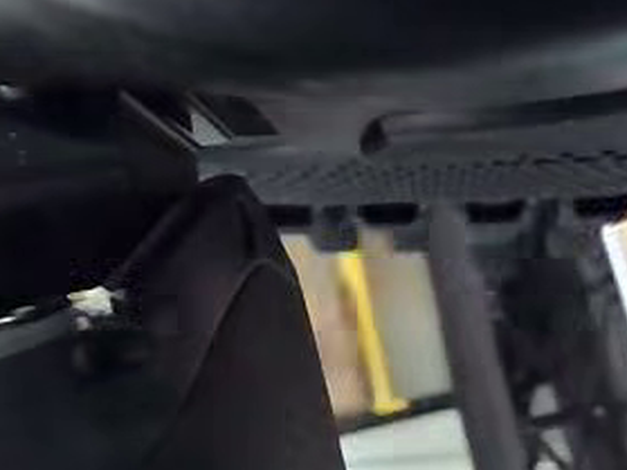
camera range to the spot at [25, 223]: 6.9 centimetres
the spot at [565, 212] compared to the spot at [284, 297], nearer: The spot at [284, 297]
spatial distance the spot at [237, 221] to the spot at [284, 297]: 1.2 centimetres
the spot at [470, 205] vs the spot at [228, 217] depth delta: 4.5 centimetres
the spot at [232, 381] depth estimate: 6.4 centimetres
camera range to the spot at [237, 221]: 7.1 centimetres
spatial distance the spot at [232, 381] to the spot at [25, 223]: 2.5 centimetres
